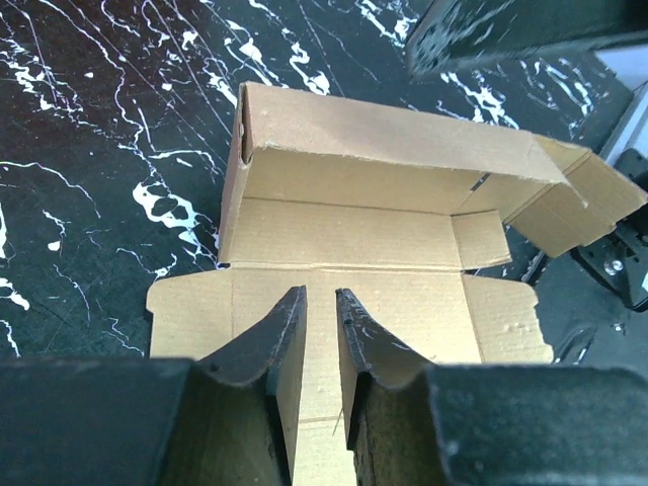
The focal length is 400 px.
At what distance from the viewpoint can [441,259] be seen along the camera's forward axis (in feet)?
0.98

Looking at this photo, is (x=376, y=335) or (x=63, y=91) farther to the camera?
(x=63, y=91)

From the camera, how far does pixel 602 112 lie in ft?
1.53

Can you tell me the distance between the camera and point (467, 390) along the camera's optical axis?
0.107 ft

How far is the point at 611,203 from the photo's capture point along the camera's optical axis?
0.27 metres

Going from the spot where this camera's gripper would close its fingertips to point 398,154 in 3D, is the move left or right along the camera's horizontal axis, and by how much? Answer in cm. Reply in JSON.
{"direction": "right", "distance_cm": 3.6}

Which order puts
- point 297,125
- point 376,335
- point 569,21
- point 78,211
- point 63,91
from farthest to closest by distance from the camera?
point 63,91 → point 78,211 → point 297,125 → point 569,21 → point 376,335

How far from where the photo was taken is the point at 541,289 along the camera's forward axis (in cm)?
31.9

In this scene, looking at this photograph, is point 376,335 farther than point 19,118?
No

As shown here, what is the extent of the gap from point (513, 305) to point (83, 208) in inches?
11.39

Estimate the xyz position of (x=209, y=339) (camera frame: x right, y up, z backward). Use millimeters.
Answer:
(-65, -52, -220)

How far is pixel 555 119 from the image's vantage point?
1.400 ft

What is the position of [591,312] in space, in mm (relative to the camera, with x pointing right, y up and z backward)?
(221, -54, -324)

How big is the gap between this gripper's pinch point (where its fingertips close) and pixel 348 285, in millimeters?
116

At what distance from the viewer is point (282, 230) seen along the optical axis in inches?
10.36

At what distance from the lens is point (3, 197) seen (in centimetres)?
21.6

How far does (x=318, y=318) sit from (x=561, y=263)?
228 millimetres

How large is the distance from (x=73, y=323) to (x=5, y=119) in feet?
0.44

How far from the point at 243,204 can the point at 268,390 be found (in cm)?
20.3

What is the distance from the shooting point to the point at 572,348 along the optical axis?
0.30m

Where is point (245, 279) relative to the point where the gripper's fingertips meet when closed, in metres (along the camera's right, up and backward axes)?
(-0.047, -0.001, -0.092)

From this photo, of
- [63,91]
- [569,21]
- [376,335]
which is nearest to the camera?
[376,335]

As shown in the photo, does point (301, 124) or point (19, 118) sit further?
point (19, 118)

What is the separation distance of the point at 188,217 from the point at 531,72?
421 millimetres

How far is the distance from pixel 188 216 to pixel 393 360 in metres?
0.20

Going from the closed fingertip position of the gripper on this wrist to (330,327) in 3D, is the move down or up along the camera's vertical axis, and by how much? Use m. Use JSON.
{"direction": "down", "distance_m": 0.031}

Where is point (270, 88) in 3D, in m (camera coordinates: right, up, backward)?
(-0.026, 0.076, -0.190)
